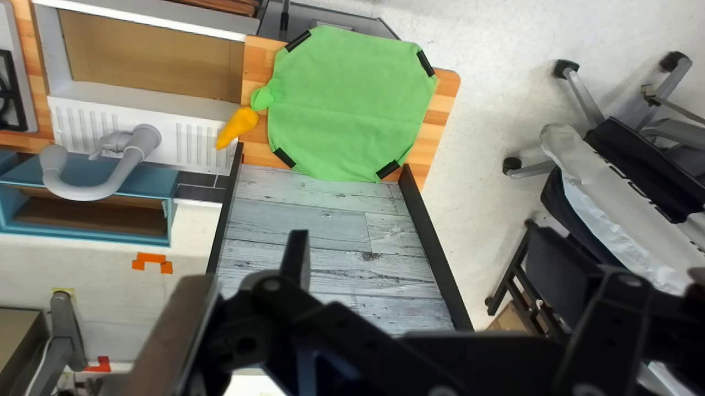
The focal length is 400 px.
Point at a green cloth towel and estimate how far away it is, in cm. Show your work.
Pixel: (348, 91)
Edge pixels: (258, 89), (422, 122)
Span in the image = √((422 - 258)² + (122 - 89)²) = 167 px
Physical span ≈ 31.4 cm
Distance from the camera = focal length · physical span / span in the image = 400 · 31.4 / 167 = 75.2 cm
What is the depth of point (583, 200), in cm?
91.3
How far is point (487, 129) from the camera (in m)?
1.42
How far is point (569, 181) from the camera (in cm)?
95.4
